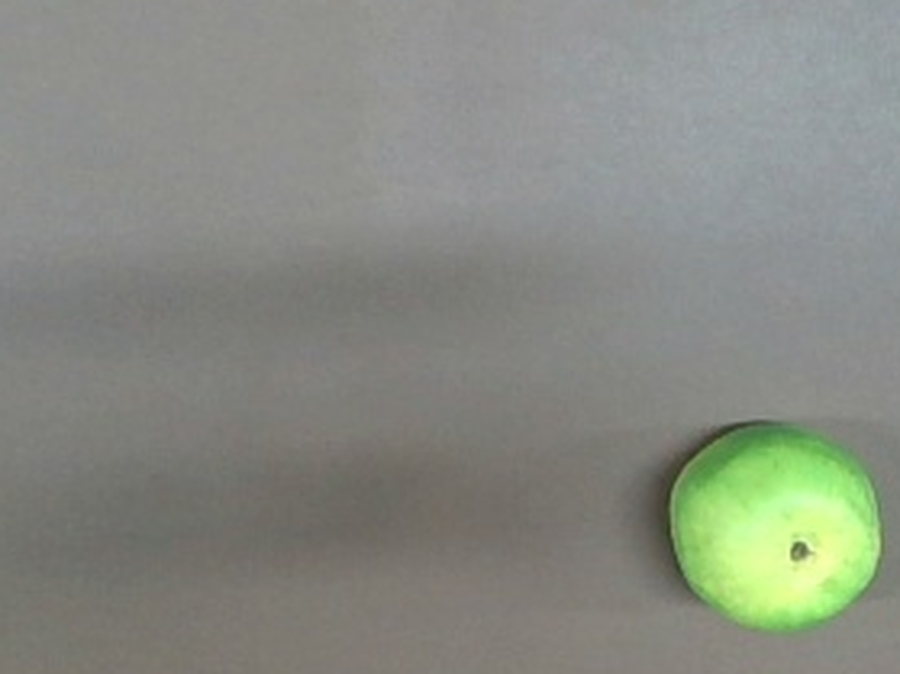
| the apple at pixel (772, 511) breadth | 76 mm |
